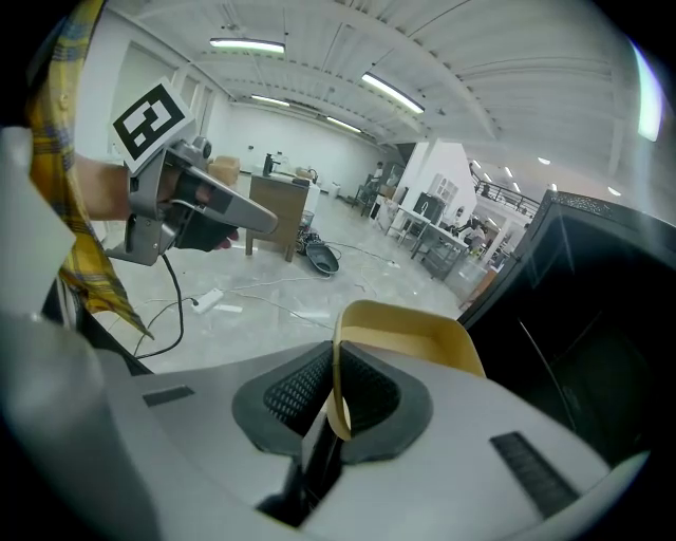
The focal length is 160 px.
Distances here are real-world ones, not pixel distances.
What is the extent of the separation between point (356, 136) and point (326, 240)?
4.648 meters

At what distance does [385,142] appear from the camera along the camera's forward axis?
4.384m

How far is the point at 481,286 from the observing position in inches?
68.81

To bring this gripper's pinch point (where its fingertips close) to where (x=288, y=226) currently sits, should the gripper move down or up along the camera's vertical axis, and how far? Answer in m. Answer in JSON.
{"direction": "up", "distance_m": 0.407}

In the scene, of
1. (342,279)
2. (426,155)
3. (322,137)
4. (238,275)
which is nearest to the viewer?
(238,275)

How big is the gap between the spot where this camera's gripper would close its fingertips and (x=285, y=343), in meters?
0.948

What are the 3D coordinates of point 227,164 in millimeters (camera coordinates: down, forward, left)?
(-2492, 3036, 2702)

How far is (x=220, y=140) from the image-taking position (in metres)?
3.645

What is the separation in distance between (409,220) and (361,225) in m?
1.152

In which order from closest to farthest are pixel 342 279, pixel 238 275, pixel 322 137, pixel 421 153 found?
pixel 238 275, pixel 342 279, pixel 421 153, pixel 322 137

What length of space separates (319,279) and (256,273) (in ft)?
1.907

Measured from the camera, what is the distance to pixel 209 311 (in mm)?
849

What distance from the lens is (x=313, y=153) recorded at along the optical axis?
4.750 meters

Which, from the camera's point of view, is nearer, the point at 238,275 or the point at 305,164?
the point at 238,275

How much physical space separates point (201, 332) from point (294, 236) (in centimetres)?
104.1

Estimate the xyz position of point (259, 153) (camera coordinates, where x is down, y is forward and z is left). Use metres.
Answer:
(-3.738, 4.330, 2.628)

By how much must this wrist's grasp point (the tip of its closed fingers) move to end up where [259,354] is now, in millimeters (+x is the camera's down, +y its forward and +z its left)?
(441, 676, 441)

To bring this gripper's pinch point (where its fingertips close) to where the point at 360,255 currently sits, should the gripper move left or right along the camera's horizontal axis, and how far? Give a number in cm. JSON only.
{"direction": "right", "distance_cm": 32.4}

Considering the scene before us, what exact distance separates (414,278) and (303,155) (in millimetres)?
5185

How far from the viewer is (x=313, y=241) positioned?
1791 millimetres

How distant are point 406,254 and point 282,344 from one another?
286.9 cm

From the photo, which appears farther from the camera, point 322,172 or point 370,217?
point 322,172

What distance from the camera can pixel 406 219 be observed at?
358.7 centimetres

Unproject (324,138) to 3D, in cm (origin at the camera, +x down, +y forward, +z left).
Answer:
(-429.8, 453.8, 47.3)

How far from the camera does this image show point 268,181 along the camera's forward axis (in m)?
1.087

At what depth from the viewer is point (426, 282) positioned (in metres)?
2.312

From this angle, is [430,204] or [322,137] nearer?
[430,204]
